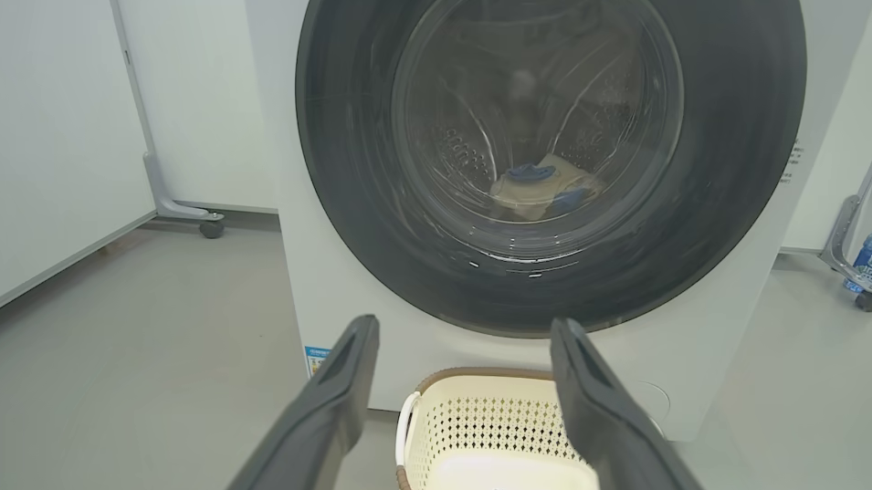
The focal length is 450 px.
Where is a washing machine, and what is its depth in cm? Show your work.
Position in the image: (550, 105)
Endpoints: (279, 193), (798, 193)
Apparent size = 798 - 279 = 519 px
Physical size ~ 57.3 cm
Depth = focal length * physical size / apparent size = 450 * 57.3 / 519 = 49.7 cm
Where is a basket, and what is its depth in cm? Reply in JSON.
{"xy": [493, 468], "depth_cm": 63.0}
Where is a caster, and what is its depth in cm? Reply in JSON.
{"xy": [213, 226], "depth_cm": 124.4}
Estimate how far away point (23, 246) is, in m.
0.867
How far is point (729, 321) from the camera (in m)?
0.541
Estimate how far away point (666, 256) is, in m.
0.477
